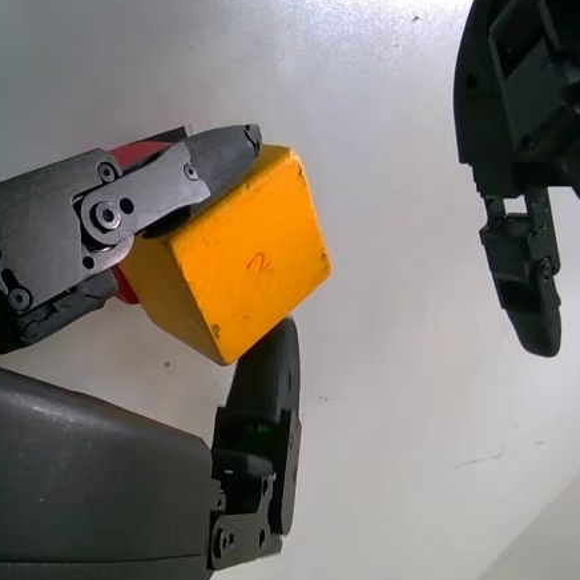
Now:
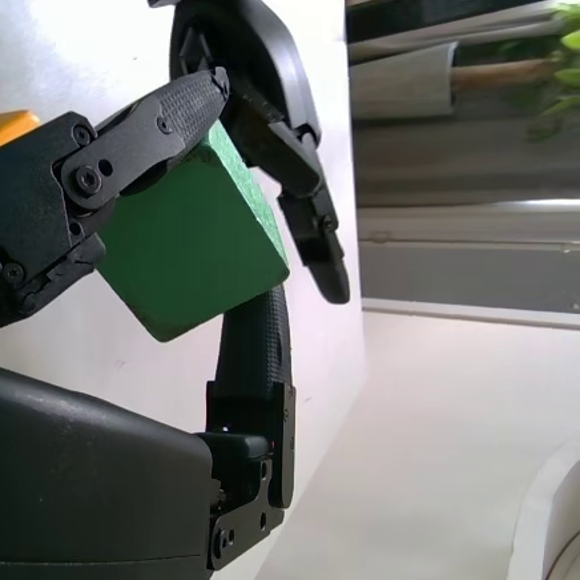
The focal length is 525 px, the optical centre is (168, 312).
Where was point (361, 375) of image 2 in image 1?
out of view
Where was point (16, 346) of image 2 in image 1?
[218, 375]
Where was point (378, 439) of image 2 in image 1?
out of view
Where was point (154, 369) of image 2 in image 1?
[368, 403]
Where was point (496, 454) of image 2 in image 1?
out of view
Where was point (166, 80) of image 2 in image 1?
[451, 44]
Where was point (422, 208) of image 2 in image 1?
out of view
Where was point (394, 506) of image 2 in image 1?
out of view
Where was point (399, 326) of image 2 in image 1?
out of view
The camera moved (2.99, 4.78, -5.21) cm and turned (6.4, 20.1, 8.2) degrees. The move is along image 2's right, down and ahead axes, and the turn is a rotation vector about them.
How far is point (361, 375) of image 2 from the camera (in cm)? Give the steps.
Match in image 1: out of view, so can't triangulate
Estimated depth ≈ 86.7 cm
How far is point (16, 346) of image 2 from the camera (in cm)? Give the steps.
Match in image 1: (218, 375)
Lens distortion: small
With the camera's turn undone = (218, 375) rotated by (-6.4, -20.1, -8.2) degrees = (44, 444)
Parallax in y = 444 − 346 = 98 px
Pixels from centre = 444 − 312 = 132 px
Depth = (focal length × move down − pixels from centre × move ahead) / parallax = (525 × 4.78 − 132 × (-5.21)) / 98 = (2509.5 − (-687.72)) / 98 = 3197.22 / 98 = 32.6 cm
